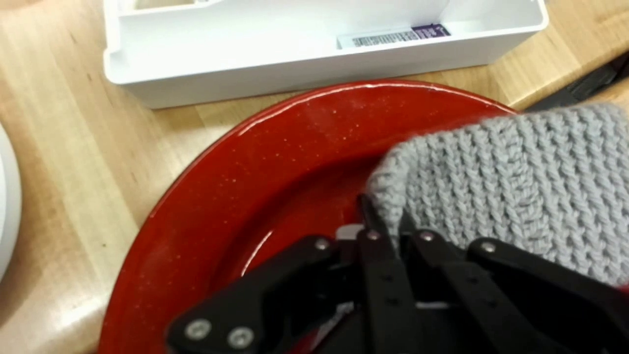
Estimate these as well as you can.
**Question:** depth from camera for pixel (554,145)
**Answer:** ~161 mm

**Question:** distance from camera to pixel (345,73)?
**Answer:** ~184 mm

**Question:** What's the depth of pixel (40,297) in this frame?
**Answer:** ~170 mm

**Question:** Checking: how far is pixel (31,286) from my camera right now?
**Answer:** ~170 mm

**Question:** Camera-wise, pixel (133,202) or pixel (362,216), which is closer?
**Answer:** pixel (362,216)

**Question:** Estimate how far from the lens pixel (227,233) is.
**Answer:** ~161 mm

